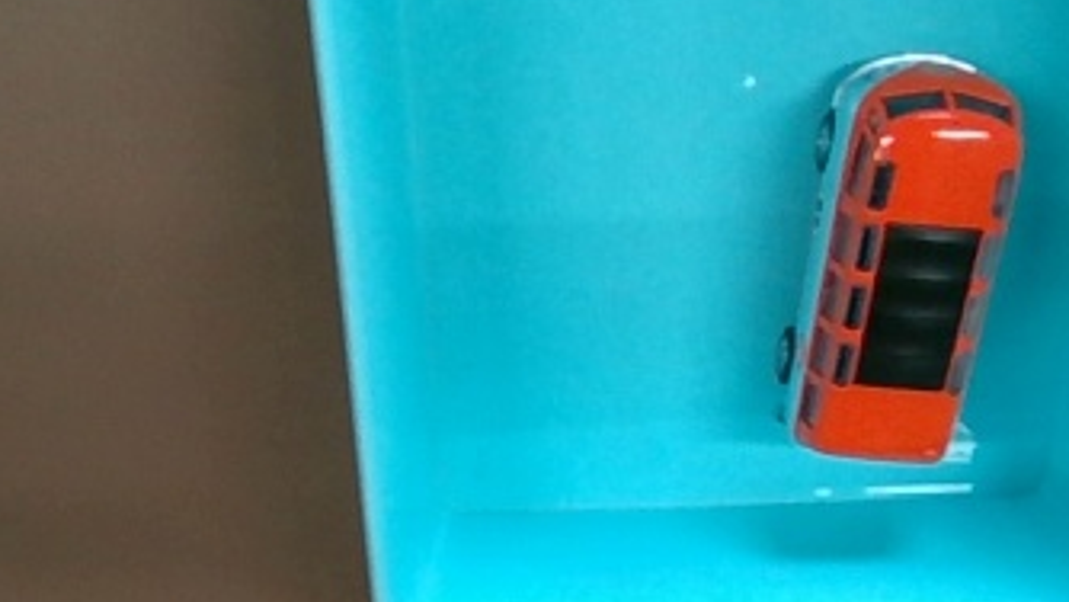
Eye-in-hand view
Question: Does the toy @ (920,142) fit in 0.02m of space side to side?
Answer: No.

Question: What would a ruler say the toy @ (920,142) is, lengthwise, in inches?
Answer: About 4.8in.

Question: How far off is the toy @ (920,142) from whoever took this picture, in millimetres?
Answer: About 354mm.

